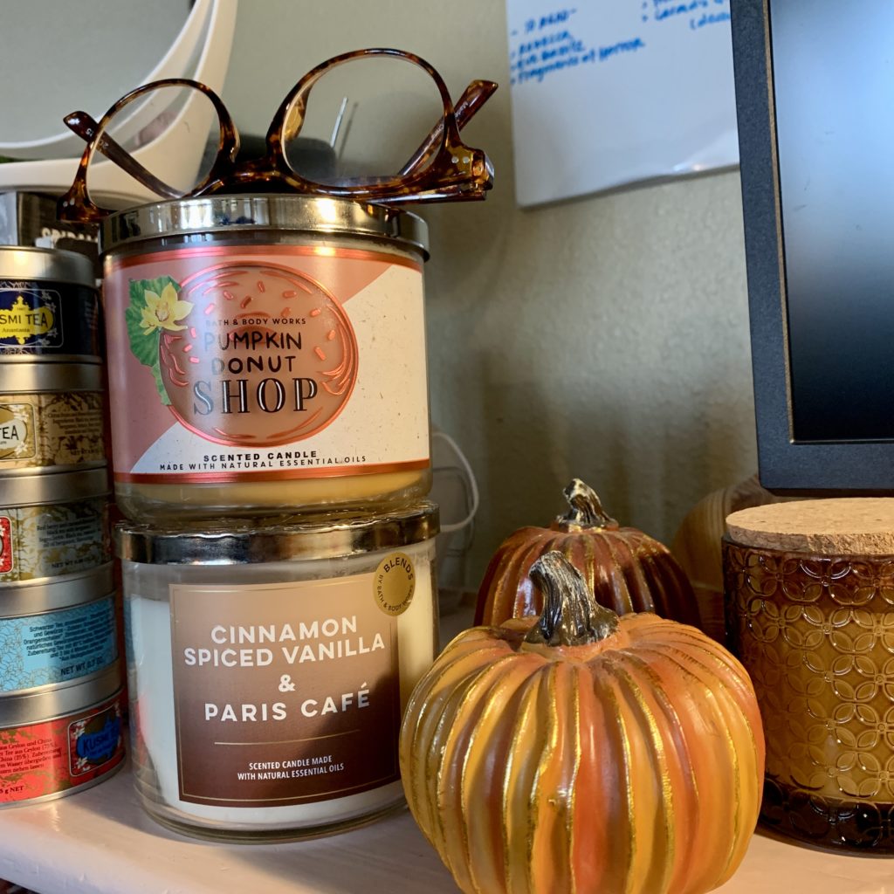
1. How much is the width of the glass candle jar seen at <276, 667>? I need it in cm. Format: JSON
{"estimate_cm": 10.9}
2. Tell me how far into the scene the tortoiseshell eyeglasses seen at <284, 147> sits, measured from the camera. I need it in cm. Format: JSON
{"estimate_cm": 45.9}
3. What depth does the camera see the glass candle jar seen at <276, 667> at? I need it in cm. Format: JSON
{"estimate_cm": 39.9}
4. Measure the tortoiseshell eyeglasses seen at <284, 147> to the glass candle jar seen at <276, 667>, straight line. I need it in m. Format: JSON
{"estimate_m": 0.177}
